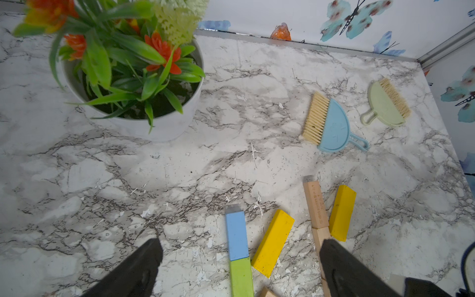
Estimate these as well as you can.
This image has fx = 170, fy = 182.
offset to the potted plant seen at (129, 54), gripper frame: 7.4 cm left / 9.2 cm up / 6.5 cm forward
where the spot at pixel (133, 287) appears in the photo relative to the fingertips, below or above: below
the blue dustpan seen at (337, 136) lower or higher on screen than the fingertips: higher
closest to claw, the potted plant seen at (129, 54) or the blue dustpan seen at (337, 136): the potted plant
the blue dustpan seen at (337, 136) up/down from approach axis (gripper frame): 4.6 cm down
